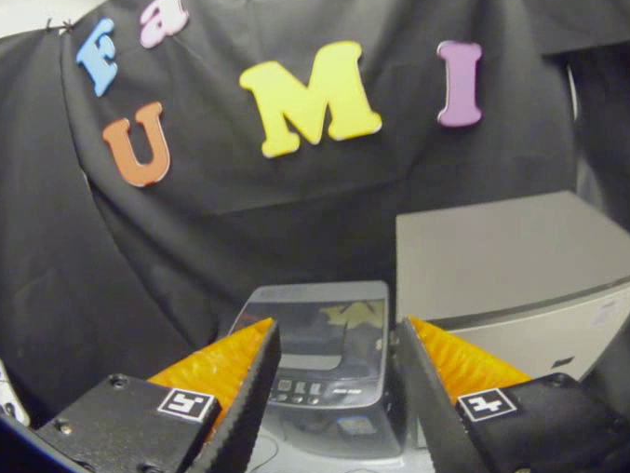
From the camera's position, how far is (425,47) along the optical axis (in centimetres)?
62.7

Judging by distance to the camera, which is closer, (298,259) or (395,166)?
(395,166)

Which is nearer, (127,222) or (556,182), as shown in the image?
(556,182)

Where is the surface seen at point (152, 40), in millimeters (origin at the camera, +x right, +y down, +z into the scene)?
(-614, -757, 709)

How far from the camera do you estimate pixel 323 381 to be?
1.725ft

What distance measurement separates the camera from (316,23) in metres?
0.64

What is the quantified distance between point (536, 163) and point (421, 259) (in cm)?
63.3

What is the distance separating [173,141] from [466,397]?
3.495ft

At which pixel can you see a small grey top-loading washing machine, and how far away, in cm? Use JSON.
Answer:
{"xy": [326, 360], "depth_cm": 57.6}

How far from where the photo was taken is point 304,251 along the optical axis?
1017mm

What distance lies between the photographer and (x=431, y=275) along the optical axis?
377 millimetres

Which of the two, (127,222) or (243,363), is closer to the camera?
(243,363)

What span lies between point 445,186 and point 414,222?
36.9cm

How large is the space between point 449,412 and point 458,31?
94.7cm

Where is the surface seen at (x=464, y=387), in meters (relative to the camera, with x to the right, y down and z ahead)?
(0.051, 0.065, 0.084)

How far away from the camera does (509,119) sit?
26.38 inches

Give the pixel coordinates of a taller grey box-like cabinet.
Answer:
(514, 267)

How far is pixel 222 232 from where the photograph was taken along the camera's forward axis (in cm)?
103.6

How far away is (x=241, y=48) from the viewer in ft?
2.28
